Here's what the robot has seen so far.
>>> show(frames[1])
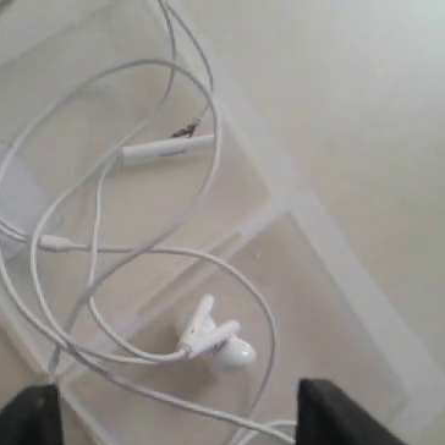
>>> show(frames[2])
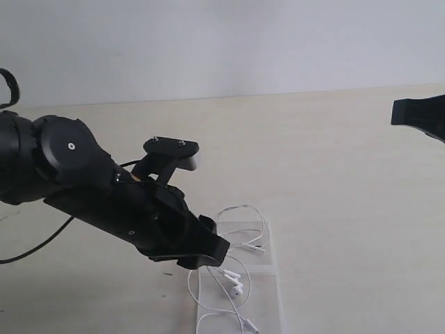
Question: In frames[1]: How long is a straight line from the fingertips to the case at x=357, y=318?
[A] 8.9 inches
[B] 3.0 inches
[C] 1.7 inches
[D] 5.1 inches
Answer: [D]

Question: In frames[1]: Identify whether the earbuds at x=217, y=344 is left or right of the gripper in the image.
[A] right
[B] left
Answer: [A]

